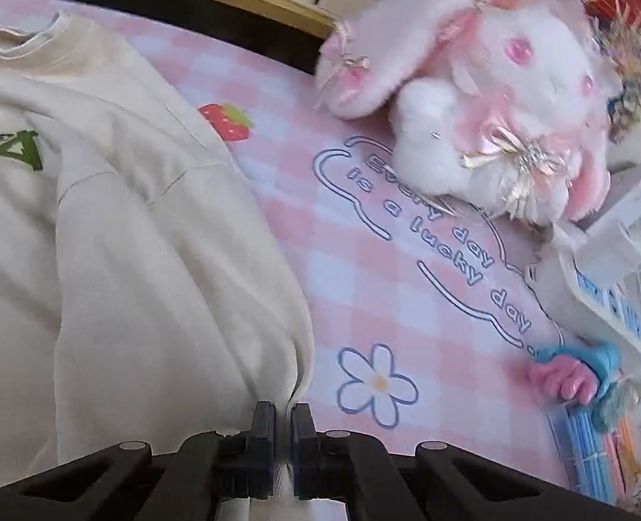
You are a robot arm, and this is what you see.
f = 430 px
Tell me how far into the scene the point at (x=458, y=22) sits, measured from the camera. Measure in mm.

~244 millimeters.

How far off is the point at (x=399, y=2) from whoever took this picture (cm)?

~26.6 centimeters.

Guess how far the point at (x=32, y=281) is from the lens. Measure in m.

~0.142 meters.

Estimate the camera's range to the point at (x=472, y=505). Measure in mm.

~60 millimeters.

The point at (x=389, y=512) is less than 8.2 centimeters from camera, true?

Yes.

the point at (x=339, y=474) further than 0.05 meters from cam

Yes.

